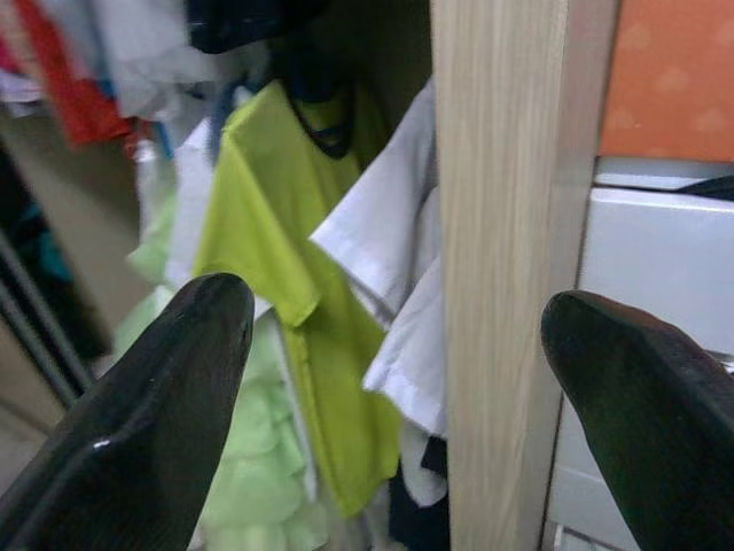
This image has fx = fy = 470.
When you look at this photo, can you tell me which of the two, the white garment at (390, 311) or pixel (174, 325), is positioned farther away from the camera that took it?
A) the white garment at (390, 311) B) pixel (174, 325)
A
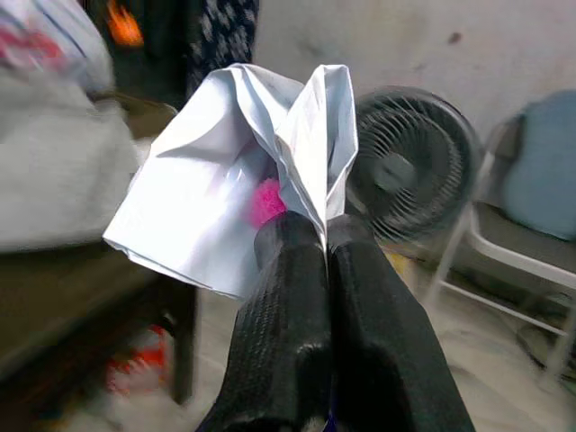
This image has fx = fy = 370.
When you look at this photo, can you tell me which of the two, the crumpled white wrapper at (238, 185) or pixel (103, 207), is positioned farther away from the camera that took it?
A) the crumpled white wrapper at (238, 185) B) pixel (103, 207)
B
